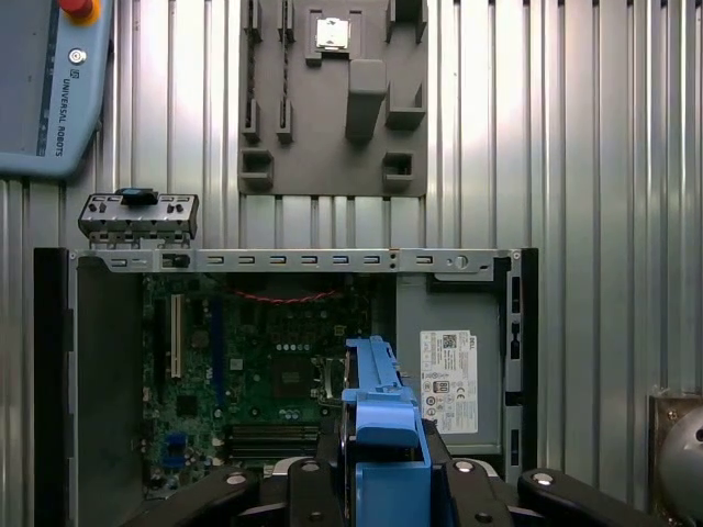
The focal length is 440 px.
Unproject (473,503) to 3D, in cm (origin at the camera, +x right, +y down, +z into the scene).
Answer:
(2.6, 5.0, 9.3)

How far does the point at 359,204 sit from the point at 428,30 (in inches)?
8.42

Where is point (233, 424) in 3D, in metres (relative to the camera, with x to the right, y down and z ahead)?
(-0.125, 0.164, 0.458)

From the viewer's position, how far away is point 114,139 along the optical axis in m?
0.477

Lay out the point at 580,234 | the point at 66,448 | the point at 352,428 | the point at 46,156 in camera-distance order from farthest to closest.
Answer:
the point at 580,234 > the point at 46,156 > the point at 66,448 > the point at 352,428

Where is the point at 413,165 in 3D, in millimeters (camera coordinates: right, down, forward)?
(63, -106, 443)

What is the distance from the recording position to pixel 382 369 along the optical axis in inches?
6.92

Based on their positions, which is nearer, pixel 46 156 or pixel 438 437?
pixel 438 437

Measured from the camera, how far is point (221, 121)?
48.1 centimetres

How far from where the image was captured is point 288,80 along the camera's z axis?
47.2 centimetres

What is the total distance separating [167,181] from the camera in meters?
0.480

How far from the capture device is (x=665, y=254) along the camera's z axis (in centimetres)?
49.4

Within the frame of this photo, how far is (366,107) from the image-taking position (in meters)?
0.372

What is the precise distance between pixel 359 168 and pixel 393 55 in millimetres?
131

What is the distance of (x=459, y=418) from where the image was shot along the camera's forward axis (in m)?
0.324

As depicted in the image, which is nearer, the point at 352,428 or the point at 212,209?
the point at 352,428

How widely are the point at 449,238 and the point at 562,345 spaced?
17.7 centimetres

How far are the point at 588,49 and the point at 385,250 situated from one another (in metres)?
0.390

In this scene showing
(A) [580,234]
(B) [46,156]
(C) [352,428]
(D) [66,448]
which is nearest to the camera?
(C) [352,428]

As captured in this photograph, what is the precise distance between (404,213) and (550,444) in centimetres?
30.9

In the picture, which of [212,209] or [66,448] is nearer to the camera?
[66,448]

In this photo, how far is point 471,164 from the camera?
1.601 ft

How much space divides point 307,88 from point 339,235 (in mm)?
165
